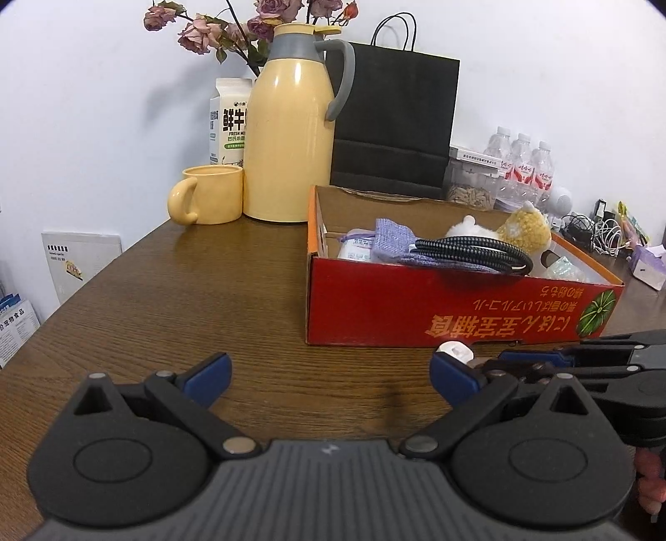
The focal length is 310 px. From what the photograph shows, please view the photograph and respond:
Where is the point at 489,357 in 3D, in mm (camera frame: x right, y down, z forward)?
(126, 63, 220)

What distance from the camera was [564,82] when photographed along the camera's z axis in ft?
1.682

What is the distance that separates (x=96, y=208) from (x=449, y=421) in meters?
0.997

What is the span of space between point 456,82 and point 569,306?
459mm

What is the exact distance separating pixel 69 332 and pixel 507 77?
2.941 ft

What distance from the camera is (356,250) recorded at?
277 mm

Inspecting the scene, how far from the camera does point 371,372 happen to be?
204 mm

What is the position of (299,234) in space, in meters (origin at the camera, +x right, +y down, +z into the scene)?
(-0.044, -0.060, 0.423)

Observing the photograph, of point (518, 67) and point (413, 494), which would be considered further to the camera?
point (518, 67)

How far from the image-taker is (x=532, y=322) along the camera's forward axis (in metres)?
0.224

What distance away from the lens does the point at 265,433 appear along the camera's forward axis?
0.153 meters

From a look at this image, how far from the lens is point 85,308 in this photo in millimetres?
223

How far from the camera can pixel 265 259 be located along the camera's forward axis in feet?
1.133

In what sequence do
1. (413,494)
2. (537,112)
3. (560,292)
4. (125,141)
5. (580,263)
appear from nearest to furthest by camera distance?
(413,494), (560,292), (580,263), (537,112), (125,141)

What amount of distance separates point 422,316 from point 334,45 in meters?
0.386

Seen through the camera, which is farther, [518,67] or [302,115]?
[518,67]

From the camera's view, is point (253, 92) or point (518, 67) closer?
point (253, 92)

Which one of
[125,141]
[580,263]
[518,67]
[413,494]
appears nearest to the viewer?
[413,494]

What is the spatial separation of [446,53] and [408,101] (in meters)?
0.213

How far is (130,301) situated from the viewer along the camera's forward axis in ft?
0.796

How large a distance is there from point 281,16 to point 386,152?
0.317 metres

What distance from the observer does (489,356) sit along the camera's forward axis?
0.225 metres

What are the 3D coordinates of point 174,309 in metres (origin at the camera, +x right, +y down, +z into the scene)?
(-0.136, 0.027, 0.244)
